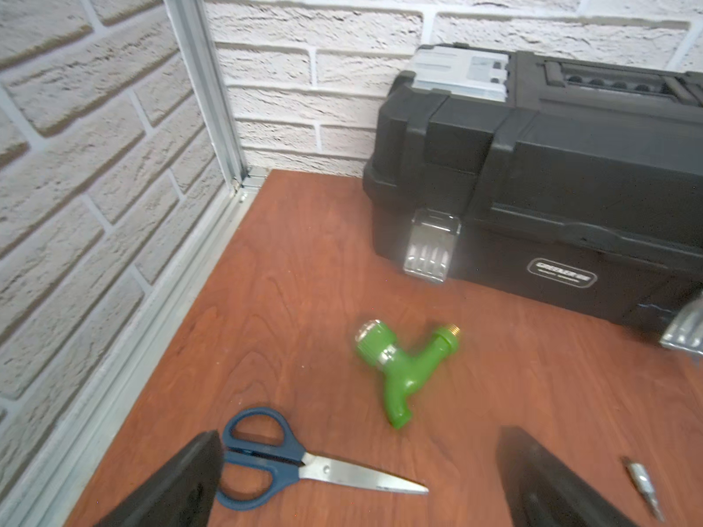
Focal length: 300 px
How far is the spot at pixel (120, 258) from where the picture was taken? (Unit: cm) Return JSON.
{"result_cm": 34.9}
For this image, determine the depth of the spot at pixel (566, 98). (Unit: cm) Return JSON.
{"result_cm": 24.8}
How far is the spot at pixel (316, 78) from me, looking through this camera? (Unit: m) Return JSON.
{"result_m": 0.433}
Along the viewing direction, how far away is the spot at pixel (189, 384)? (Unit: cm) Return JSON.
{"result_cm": 28.2}
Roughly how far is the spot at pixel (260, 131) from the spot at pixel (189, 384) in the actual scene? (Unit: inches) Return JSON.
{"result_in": 15.1}
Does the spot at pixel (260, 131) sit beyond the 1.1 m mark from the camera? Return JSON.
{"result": false}
